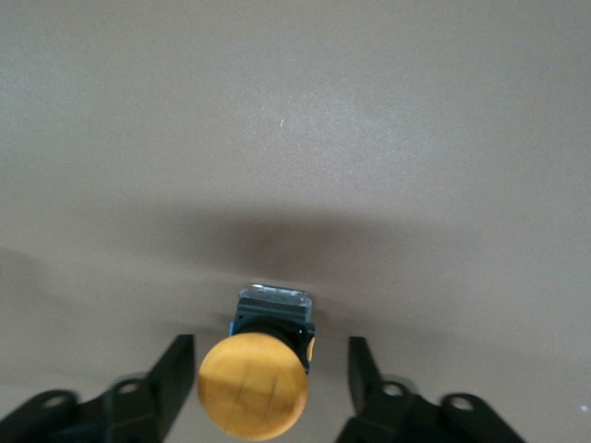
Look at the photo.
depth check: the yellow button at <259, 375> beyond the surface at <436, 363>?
no
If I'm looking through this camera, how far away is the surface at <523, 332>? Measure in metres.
0.196 m
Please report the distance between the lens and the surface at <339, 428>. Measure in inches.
8.2 in
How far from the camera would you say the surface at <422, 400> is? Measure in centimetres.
11.3 cm
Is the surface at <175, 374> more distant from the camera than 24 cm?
no
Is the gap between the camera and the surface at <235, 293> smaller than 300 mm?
yes
